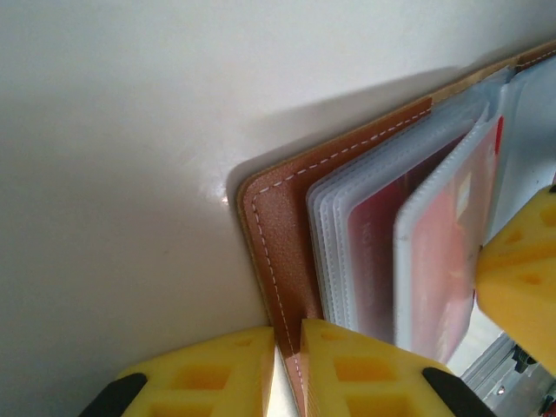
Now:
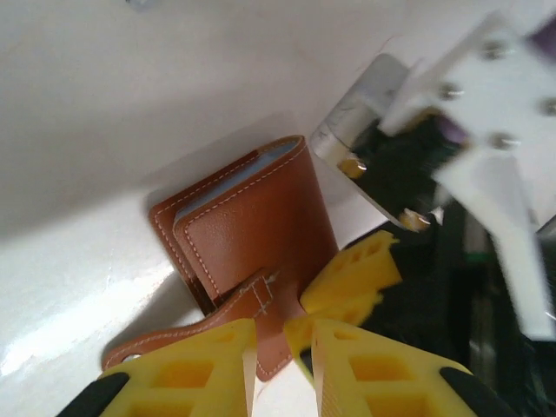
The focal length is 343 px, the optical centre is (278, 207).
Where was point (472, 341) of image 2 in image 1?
moved
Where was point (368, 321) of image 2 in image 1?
on the gripper
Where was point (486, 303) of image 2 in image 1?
out of view
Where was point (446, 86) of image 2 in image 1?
out of view
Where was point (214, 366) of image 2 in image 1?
on the gripper
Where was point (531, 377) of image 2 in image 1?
moved
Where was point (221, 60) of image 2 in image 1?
out of view
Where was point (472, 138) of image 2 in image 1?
out of view
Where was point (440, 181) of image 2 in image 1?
out of view
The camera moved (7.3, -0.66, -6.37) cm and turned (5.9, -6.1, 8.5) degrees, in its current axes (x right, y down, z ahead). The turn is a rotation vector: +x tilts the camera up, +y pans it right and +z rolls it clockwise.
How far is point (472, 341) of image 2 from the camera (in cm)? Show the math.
In image 1: it moved, so can't triangulate
Estimated depth ≈ 9.9 cm
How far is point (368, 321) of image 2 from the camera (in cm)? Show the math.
In image 1: it moves with the camera, so can't triangulate
Estimated depth ≈ 11.9 cm
